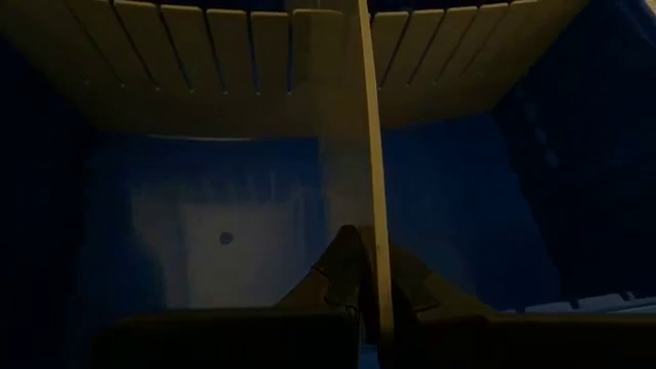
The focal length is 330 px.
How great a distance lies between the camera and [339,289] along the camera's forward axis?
66 millimetres

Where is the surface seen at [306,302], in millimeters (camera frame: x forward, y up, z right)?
(61, -22, -4)

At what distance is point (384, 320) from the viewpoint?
0.067m

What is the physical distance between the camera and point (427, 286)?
6.7 cm

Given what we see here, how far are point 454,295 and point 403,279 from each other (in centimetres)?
1.1

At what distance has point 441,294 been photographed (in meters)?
0.064

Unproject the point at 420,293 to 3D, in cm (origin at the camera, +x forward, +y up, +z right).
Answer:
(6.5, -2.1, 1.8)

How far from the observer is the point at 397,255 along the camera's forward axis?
0.082m

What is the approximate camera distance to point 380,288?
0.069 metres

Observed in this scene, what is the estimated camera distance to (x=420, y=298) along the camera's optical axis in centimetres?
6.3

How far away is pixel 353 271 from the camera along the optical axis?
75 mm

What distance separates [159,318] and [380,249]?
5.0 centimetres

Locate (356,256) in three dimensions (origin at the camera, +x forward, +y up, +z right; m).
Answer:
(0.083, -0.018, 0.006)

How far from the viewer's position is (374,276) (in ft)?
0.240
